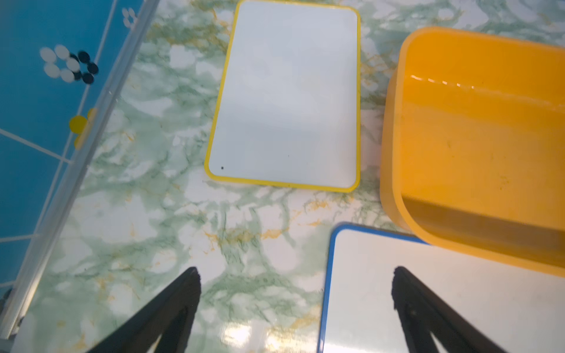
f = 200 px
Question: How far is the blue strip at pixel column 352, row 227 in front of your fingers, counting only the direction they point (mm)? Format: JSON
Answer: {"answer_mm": 131}

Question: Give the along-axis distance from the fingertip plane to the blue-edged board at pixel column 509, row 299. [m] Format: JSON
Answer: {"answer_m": 0.082}

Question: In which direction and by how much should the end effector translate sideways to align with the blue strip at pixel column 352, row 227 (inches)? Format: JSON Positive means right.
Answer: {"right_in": 3.0}

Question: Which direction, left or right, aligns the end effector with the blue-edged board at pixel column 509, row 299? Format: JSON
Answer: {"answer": "right"}

